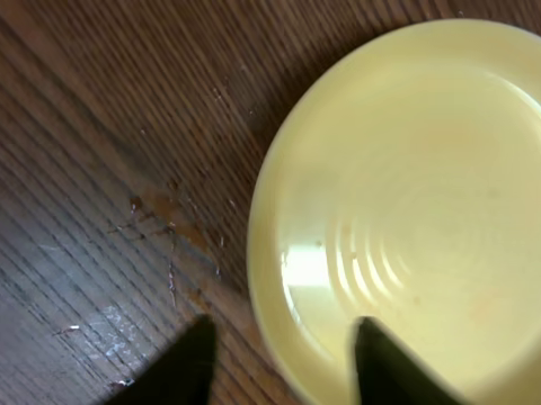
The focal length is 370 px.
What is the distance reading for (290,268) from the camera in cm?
17.6

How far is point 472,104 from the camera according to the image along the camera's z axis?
17.0 cm

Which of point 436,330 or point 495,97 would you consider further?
point 436,330

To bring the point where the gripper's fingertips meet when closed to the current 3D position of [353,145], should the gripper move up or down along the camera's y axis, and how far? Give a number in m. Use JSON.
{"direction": "up", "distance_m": 0.061}

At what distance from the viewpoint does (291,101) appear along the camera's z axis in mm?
171

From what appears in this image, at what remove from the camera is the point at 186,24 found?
0.161 meters

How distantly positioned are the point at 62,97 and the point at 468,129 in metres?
0.186

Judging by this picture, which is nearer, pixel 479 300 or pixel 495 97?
pixel 495 97

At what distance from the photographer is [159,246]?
0.177 m

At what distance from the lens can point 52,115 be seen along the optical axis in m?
0.163

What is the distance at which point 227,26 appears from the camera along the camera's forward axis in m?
0.163

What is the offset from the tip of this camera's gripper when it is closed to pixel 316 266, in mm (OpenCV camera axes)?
(19, -3, 83)

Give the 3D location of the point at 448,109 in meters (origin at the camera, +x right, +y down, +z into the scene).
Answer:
(0.084, -0.044, 0.170)

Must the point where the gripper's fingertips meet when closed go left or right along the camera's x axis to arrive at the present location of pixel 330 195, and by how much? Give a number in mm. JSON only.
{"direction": "right", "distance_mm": 26}

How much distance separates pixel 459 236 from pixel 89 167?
183 mm

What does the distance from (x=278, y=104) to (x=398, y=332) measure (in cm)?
13.3

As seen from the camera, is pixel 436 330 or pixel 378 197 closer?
pixel 378 197

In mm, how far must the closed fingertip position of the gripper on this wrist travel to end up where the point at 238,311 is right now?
97

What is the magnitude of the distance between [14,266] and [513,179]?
245mm

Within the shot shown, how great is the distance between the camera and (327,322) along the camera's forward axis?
0.185 metres

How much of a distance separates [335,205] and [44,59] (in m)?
0.143

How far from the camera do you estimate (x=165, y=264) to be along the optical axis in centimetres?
17.9

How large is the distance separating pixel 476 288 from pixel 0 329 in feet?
0.787

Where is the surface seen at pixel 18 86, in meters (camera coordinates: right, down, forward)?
(-0.107, -0.050, 0.159)

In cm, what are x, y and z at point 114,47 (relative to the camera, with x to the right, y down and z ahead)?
(-6.7, -6.7, 16.0)
